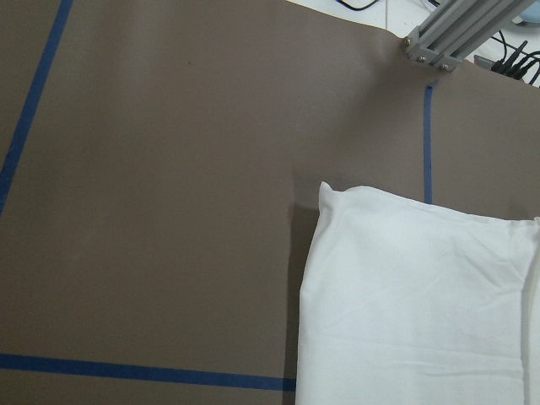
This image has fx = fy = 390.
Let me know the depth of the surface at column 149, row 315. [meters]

From where the picture was taken, the surface at column 149, row 315 is about 0.312 m away.

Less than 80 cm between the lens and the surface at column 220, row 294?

yes

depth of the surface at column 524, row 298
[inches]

The range from the camera to the surface at column 524, row 298 is 16.9 in.

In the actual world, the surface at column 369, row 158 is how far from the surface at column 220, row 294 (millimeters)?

The surface at column 220, row 294 lies at a distance from the surface at column 369, row 158 of about 213 mm.

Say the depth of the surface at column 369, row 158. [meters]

Looking through the camera, the surface at column 369, row 158 is about 0.420 m away.

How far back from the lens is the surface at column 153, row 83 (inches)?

The surface at column 153, row 83 is at a depth of 14.5 in.

